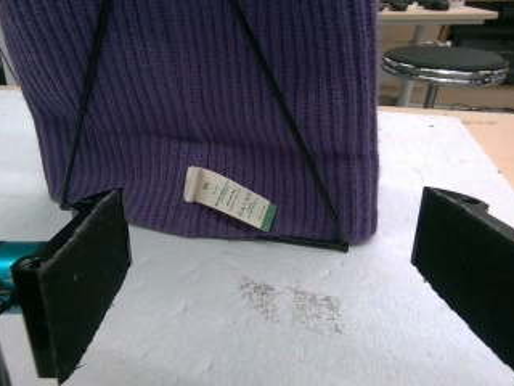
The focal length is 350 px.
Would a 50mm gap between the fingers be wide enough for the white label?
Yes.

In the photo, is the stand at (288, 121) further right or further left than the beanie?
Right.

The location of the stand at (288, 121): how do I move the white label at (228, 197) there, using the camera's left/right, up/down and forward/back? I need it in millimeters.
30mm to the right, 37mm up, 33mm back.

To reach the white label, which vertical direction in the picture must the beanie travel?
Down.

